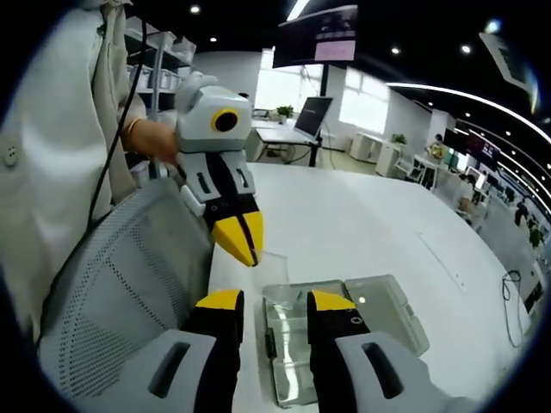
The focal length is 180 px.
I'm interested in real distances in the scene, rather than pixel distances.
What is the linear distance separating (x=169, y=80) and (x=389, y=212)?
2652mm

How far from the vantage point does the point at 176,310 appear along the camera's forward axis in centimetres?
20.4

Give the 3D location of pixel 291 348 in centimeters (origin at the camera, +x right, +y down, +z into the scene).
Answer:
(2.0, 17.9, 18.6)

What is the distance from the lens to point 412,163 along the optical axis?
101.24 inches

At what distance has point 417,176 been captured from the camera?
8.548ft

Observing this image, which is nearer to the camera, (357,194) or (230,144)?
(230,144)

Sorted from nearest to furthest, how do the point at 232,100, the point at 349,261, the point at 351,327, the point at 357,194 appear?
the point at 351,327 → the point at 232,100 → the point at 349,261 → the point at 357,194

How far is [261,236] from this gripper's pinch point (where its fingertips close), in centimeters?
6.0

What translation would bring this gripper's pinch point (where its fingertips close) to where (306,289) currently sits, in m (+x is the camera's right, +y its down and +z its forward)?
(0.038, 0.048, 0.109)

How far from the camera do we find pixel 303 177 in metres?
0.69

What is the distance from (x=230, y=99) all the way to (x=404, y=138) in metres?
4.34

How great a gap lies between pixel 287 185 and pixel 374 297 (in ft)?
1.49

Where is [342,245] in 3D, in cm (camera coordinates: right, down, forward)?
(14.5, 7.7, 37.7)

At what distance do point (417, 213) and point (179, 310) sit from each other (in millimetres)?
796

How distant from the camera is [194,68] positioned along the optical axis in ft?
8.11

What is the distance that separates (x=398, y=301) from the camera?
0.735 ft

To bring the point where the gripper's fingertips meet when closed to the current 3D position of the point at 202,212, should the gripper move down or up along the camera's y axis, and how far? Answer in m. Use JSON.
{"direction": "up", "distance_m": 0.060}

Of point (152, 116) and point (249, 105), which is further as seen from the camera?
point (152, 116)

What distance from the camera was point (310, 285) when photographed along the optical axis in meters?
0.23

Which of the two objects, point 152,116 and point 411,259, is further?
point 152,116

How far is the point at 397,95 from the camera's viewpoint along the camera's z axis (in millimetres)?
3708

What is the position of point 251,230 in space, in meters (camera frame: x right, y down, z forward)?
(-0.022, 0.018, 0.166)

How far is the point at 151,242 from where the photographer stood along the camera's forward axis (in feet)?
0.67

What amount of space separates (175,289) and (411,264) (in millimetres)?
482

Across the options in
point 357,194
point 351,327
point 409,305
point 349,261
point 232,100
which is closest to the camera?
point 351,327

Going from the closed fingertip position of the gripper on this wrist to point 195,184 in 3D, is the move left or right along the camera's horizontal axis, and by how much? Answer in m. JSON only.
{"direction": "left", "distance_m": 0.080}

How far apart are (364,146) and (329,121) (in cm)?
113.2
